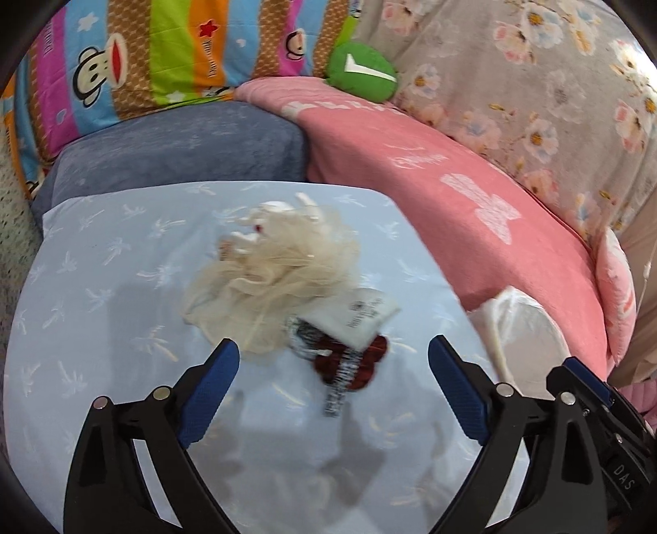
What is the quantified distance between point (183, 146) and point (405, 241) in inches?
20.24

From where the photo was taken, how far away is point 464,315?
1.073ft

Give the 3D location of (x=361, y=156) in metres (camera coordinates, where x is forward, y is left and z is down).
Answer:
(0.546, -0.065, -0.260)

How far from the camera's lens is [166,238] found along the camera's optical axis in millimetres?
273

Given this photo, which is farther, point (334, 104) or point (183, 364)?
point (334, 104)

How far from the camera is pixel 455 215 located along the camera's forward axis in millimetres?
447

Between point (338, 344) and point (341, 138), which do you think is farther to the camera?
point (341, 138)

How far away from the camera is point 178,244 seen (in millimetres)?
273

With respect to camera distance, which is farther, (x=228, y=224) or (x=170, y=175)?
(x=170, y=175)

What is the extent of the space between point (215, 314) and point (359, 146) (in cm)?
49.4

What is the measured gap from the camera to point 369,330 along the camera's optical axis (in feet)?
0.664

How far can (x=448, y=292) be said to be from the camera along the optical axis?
346mm

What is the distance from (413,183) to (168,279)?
46.8 centimetres

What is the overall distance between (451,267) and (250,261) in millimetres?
416

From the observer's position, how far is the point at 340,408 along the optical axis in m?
0.204

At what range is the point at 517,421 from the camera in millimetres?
50

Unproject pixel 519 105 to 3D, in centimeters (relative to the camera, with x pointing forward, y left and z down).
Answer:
(62.0, -72.0, -63.2)
